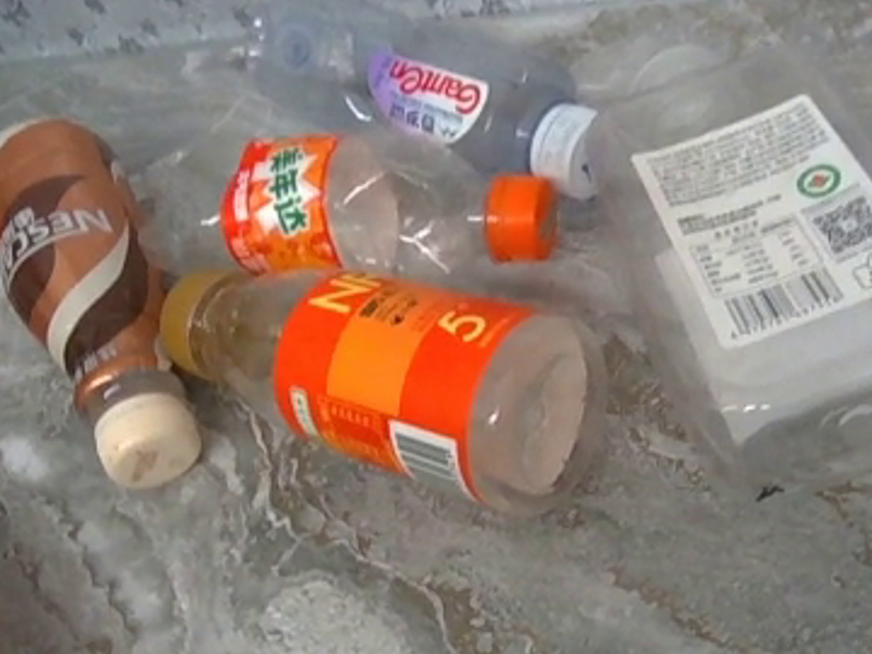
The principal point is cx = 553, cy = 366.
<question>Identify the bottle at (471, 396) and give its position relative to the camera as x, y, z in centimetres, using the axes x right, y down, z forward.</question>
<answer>(-2.2, 0.8, 24.9)</answer>
